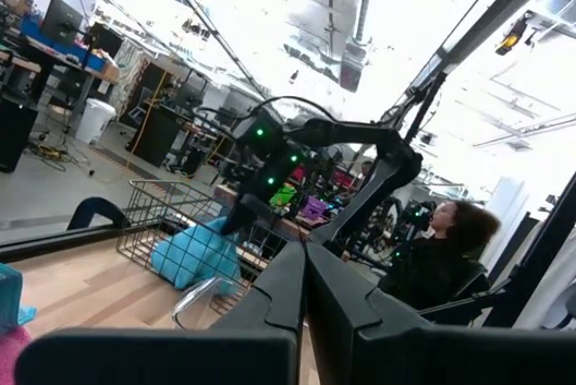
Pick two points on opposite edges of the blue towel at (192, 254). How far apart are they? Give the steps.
Real size ≈ 14.2 cm
Edges: (151, 261), (235, 248)
Size in the image = sqrt((235 - 151)^2 + (261 - 248)^2) = 85 px
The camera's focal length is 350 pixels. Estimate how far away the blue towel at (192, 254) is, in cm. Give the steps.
Depth = focal length * real size / size in the image = 350 * 14.2 / 85 = 58.5 cm
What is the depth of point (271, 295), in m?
0.071
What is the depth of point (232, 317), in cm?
6.2
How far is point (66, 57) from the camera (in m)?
3.962
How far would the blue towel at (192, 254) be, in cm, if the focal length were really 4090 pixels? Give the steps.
Depth = focal length * real size / size in the image = 4090 * 14.2 / 85 = 683.3 cm
